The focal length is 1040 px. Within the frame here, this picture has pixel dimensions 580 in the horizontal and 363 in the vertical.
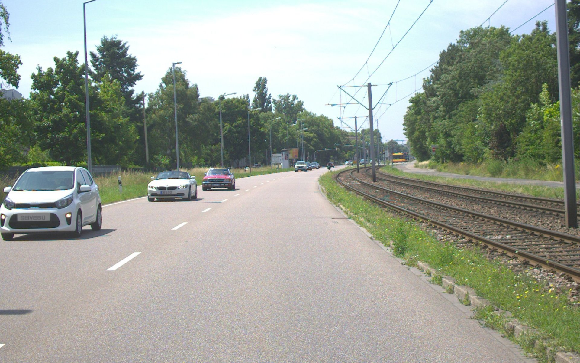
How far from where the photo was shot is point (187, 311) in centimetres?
1033

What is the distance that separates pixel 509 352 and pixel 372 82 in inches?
2778

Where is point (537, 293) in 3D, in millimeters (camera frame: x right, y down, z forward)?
(2704, 1238, 11208)

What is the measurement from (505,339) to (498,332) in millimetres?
303

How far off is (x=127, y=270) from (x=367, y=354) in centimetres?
666

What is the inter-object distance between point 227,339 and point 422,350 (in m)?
1.69

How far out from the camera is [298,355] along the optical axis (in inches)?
317

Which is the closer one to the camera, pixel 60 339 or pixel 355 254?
pixel 60 339

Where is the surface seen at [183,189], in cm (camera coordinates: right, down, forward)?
(-435, 47, 4311)

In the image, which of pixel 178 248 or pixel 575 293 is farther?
pixel 178 248

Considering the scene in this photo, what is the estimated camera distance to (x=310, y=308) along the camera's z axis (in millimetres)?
10605

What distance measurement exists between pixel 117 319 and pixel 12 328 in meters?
0.99

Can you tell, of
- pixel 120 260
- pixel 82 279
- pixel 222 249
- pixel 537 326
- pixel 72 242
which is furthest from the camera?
pixel 72 242

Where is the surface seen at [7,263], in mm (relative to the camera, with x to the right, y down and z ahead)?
(-4181, 1266, 15393)

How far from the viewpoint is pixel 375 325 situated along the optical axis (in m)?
9.58

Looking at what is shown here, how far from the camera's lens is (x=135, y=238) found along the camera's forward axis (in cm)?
1987

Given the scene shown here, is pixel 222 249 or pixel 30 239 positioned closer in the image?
pixel 222 249

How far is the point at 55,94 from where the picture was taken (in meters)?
73.9

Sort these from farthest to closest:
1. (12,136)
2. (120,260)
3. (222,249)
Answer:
(12,136), (222,249), (120,260)

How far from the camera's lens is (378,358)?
789cm

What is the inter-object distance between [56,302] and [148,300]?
97 cm

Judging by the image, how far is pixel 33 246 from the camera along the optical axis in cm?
1829

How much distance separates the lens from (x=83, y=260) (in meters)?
15.7
